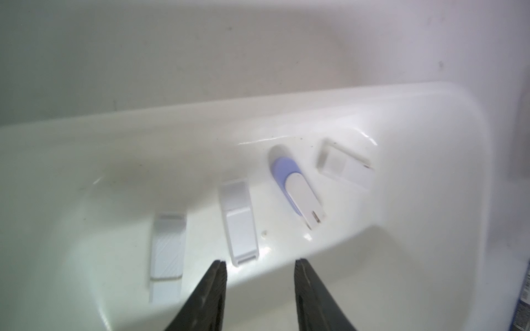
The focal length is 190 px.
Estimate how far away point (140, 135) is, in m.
0.105
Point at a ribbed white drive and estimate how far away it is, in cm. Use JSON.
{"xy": [169, 246], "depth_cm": 11.7}
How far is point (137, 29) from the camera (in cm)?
9.9
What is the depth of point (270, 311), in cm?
14.7
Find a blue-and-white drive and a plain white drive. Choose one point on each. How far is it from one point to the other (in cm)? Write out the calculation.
Blue-and-white drive: pixel (296, 189), depth ~ 13.4 cm
Plain white drive: pixel (240, 220), depth ~ 12.8 cm
Difference across the image ~ 4.4 cm
Depth difference = 13.4 - 12.8 = 0.6 cm
Total distance = sqrt(difference across the image**2 + depth difference**2) = sqrt(4.4**2 + 0.6**2) = 4.4 cm
